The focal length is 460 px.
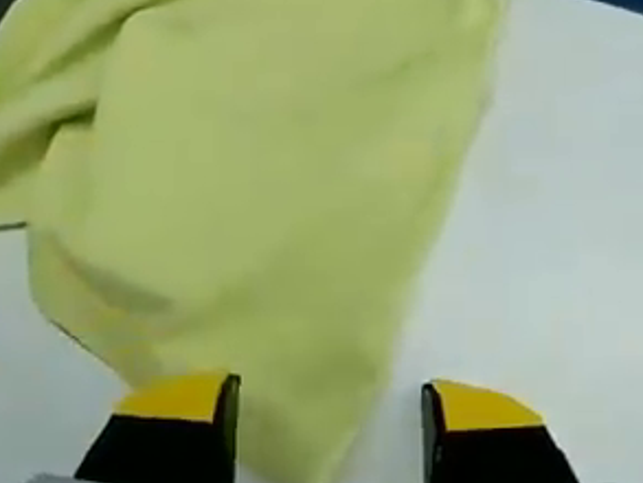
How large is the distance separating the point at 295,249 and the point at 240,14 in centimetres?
13.6

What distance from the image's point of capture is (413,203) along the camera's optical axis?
15.1cm

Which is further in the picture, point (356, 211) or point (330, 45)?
point (330, 45)

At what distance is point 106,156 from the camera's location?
183mm

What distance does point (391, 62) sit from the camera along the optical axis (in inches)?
6.98

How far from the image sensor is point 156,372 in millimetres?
147

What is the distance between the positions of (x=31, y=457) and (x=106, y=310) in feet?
0.239

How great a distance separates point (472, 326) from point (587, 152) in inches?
2.95

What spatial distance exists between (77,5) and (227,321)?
24.3 cm

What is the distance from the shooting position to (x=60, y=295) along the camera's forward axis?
0.560 feet

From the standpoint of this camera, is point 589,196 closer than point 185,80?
Yes

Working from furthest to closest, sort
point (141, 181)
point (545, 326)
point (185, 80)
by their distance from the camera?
point (185, 80) > point (141, 181) > point (545, 326)

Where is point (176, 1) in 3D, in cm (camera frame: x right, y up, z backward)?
(-8.6, 13.9, -23.5)

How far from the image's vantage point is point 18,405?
0.508 feet

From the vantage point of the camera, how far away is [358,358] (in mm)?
135

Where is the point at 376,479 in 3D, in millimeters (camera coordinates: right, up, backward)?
(15, -69, -120)

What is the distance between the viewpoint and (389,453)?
122 mm

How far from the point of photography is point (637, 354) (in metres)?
0.114

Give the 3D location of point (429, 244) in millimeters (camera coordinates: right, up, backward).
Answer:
(34, -2, -145)

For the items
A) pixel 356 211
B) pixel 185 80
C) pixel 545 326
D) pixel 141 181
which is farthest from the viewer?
pixel 185 80

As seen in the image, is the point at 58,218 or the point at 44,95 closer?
the point at 58,218

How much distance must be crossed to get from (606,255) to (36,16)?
33.7cm
